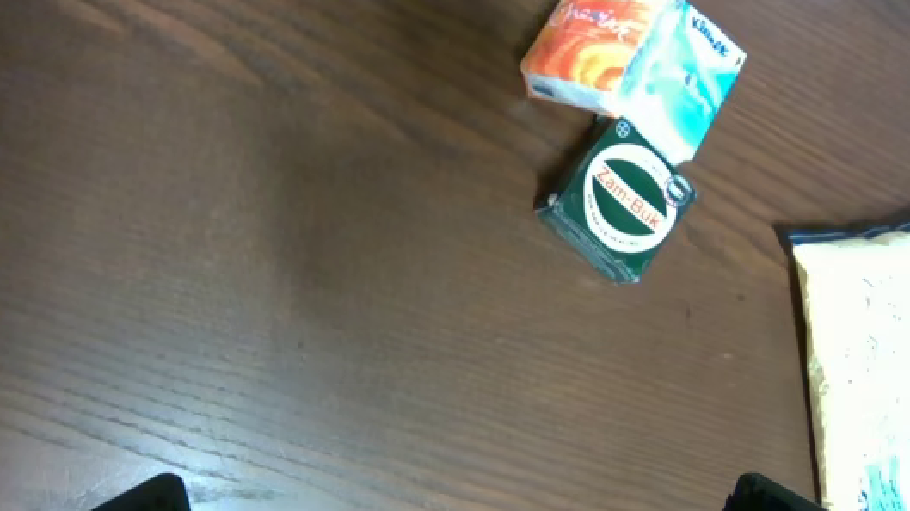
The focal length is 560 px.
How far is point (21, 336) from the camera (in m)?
0.236
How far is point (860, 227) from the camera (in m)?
0.360
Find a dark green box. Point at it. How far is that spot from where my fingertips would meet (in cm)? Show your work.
Where the fingertips would meet: pixel (447, 507), depth ≈ 9.5 cm
Dark green box: pixel (614, 210), depth ≈ 28.5 cm
Forward = object depth - fingertip depth = 28.5 - 9.5 = 19.0 cm
Right of the fingertips ≈ 8.3 cm
Down from the fingertips ≈ -8.4 cm
Straight-line distance = √(forward² + right² + down²) = √(19.0² + 8.3² + (-8.4)²) = 22.4 cm
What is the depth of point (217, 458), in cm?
25.8
